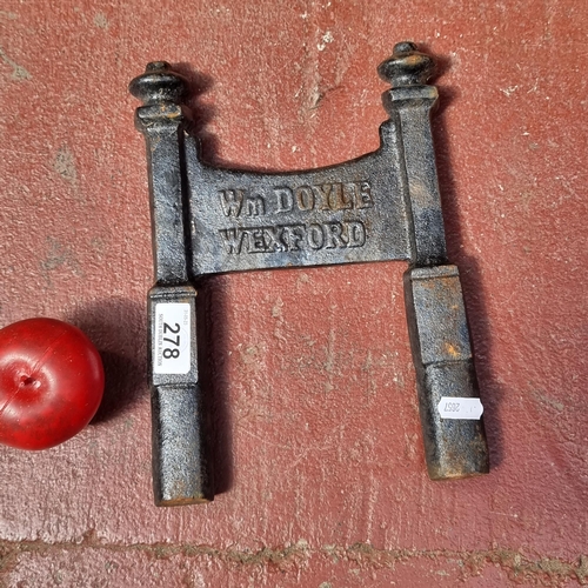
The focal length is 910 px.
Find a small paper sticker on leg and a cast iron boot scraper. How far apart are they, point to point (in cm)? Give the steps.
Small paper sticker on leg: at (460, 408), depth: about 51.5 cm
Cast iron boot scraper: at (303, 236), depth: about 54.1 cm
Gap across the image: about 13.3 cm
Depth gap = 54.1 - 51.5 = 2.6 cm
Total distance = sqrt(gap across the image^2 + depth gap^2) = sqrt(13.3^2 + 2.6^2) = 13.6 cm
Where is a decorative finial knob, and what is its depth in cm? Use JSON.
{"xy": [406, 66], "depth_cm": 53.4}
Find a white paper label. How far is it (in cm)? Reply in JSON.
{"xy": [172, 339], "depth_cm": 52.3}
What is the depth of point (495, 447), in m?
0.540
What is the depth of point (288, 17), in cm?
57.5
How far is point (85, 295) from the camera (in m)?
0.560
